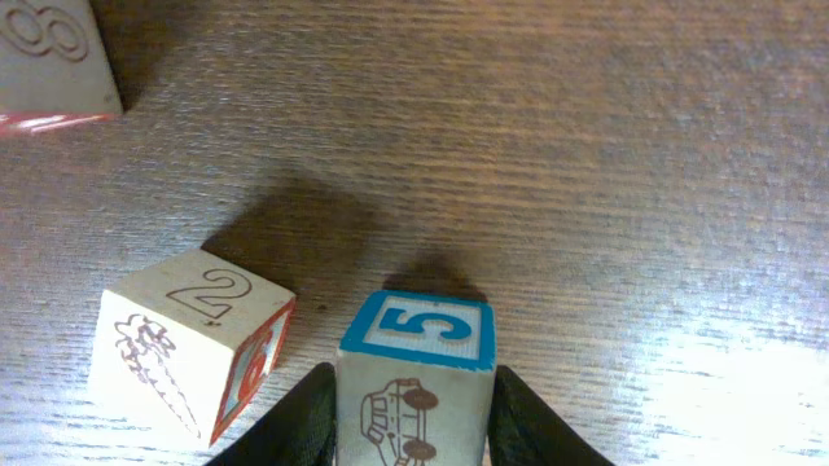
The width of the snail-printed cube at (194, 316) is 39 millimetres.
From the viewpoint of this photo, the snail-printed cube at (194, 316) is 86 millimetres away.
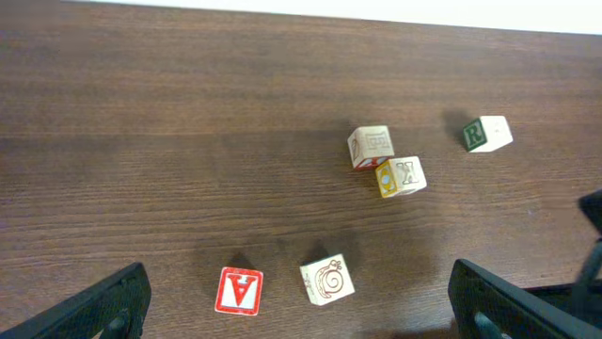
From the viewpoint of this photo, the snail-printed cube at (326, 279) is 231 millimetres away.
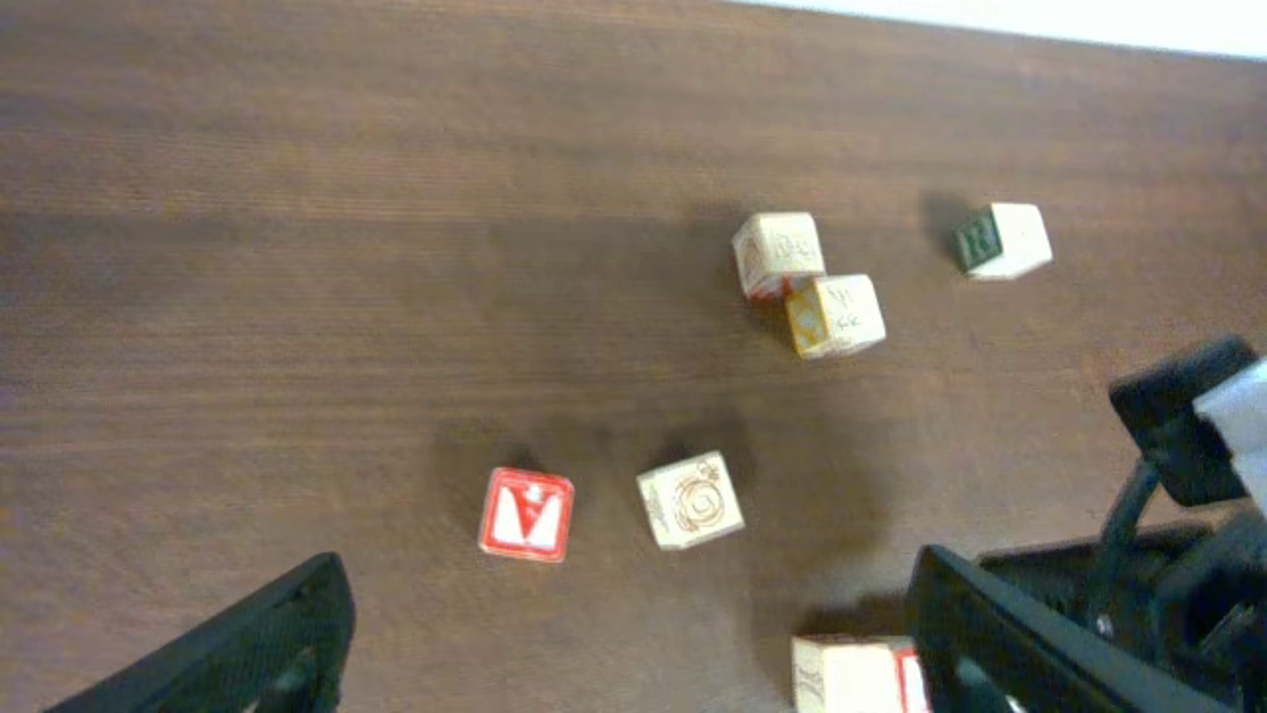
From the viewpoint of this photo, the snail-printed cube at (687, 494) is 258 millimetres away.
